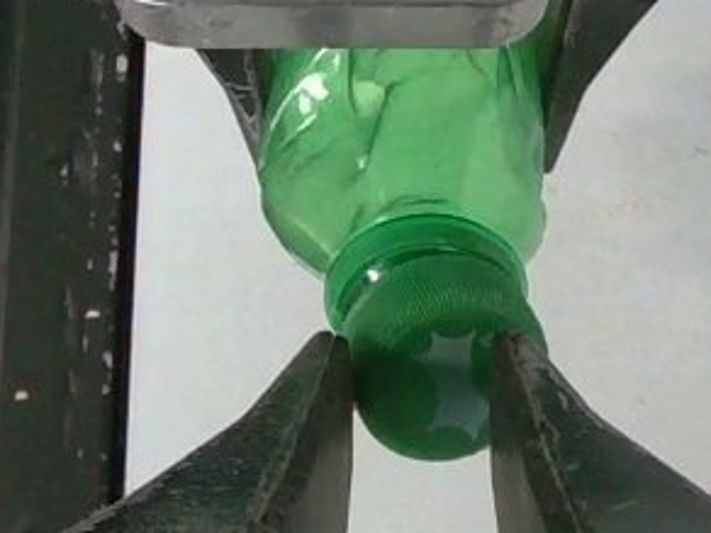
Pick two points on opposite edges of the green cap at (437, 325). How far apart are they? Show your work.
True span ≈ 3.7 cm
Edge pixels: (408, 219), (472, 451)
Span in pixels = √((472 − 408)² + (451 − 219)²) = 241 px
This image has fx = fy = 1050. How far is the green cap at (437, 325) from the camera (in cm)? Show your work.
Depth = focal length × true span / span in pixels = 1050 × 3.7 / 241 = 16.1 cm
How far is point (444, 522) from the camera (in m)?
0.391
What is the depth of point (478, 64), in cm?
18.7
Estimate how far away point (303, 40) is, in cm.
10.0
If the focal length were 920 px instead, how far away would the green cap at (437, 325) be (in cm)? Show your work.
Depth = focal length × true span / span in pixels = 920 × 3.7 / 241 = 14.1 cm
